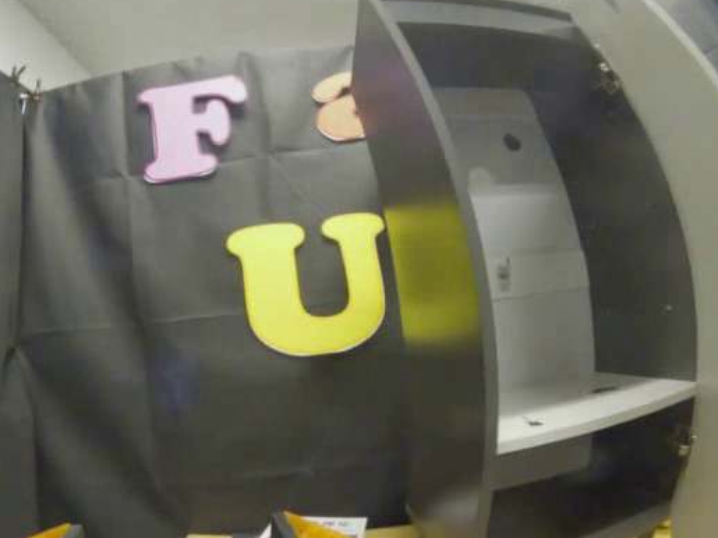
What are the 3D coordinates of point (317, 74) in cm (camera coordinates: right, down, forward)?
(-2.4, -21.7, 40.8)

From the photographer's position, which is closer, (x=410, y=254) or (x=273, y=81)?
(x=410, y=254)

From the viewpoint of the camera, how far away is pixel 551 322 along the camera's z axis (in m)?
0.276

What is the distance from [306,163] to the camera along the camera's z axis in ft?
1.234

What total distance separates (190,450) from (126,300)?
5.75 inches

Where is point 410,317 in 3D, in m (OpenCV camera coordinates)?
(0.031, 0.030, 0.257)

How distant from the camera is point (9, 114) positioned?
0.312 m

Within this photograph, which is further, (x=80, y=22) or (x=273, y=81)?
(x=80, y=22)

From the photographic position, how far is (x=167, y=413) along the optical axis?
298 millimetres

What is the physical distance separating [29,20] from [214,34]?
0.431 metres

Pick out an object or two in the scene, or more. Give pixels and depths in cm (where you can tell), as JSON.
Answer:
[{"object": "grey cabinet", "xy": [442, 360], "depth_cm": 20.6}, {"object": "white shelf", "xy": [582, 404]}]

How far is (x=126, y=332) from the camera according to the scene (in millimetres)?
304

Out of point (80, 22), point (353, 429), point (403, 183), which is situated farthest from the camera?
point (80, 22)

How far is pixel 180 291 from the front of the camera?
1.064ft

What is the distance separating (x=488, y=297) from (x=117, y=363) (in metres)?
0.276

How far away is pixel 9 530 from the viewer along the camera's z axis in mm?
198

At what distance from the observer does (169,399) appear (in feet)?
0.987

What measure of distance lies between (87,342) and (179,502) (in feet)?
0.550
